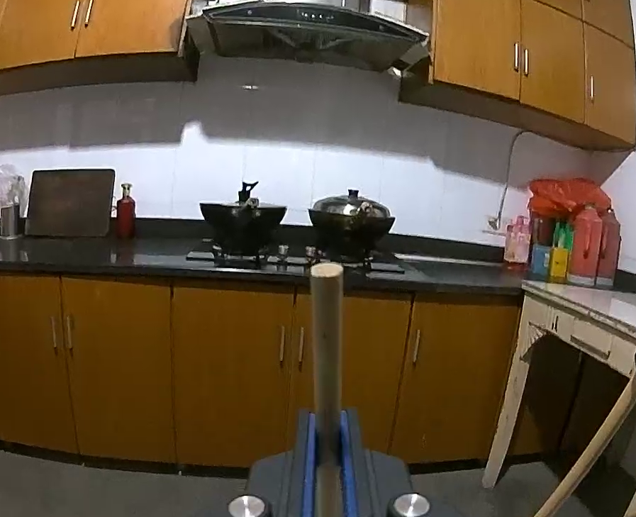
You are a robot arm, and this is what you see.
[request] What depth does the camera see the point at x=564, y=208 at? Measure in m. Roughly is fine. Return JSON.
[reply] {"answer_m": 1.78}
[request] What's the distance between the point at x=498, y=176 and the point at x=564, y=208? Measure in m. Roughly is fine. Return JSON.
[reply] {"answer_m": 0.36}
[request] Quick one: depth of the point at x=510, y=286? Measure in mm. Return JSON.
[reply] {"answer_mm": 1452}
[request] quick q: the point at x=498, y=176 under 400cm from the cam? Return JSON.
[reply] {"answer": true}
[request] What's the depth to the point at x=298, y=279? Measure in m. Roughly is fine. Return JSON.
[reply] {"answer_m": 1.33}
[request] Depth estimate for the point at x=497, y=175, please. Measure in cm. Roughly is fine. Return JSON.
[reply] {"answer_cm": 196}
